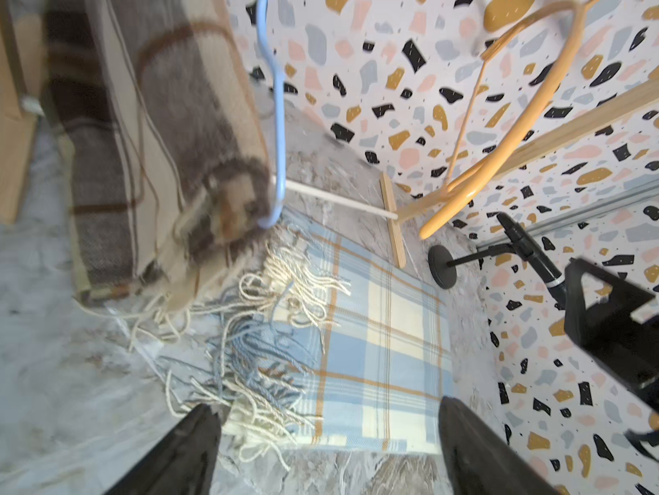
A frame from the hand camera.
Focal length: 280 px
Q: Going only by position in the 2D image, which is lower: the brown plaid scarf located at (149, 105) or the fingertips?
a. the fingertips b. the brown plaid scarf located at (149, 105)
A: a
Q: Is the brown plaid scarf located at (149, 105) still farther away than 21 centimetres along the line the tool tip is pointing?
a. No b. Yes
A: a
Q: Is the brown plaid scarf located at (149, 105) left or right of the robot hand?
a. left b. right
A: a
